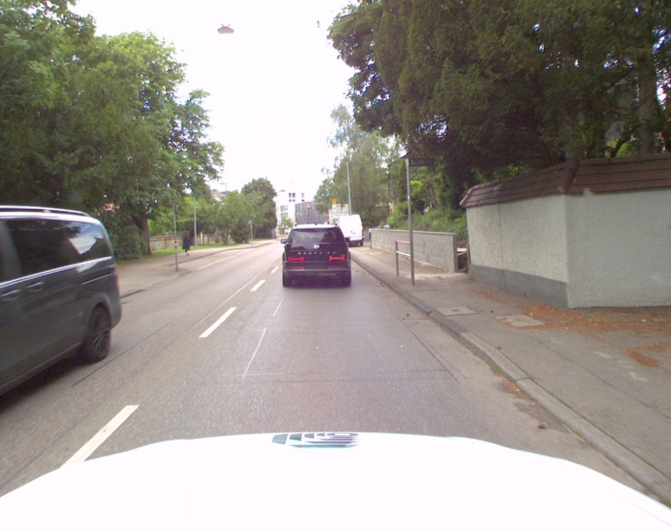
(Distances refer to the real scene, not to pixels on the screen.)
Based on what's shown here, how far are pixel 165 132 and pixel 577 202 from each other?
111 ft

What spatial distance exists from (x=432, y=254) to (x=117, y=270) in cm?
1305

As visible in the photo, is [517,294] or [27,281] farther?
[517,294]

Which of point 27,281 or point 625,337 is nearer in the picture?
point 27,281

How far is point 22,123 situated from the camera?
18.6 metres

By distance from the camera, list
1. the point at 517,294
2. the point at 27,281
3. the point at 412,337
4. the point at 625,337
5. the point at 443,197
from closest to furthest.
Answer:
the point at 27,281, the point at 625,337, the point at 412,337, the point at 517,294, the point at 443,197

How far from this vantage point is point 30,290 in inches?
194

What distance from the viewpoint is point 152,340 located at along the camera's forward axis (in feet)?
23.4

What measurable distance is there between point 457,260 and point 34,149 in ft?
51.1

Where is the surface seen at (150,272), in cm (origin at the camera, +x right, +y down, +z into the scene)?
(-750, 28, 2105)

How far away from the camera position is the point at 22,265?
4769 mm

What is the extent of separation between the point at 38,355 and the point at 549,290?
763cm

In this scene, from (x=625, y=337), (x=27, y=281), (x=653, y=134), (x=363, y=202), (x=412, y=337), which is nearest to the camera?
(x=27, y=281)

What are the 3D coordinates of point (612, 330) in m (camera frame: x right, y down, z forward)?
(3.28, 0.74, 6.57)

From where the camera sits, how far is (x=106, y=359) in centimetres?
620

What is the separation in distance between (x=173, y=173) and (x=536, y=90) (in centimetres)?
3171

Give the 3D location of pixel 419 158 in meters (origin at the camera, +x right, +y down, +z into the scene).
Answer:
(2.00, -2.56, 12.78)

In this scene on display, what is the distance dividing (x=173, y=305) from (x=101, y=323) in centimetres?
411

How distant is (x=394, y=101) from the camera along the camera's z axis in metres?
10.2

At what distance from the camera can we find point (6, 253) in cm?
522

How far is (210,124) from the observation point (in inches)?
1705

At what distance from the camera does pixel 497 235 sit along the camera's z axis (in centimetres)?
1148

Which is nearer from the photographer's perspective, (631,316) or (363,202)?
(631,316)
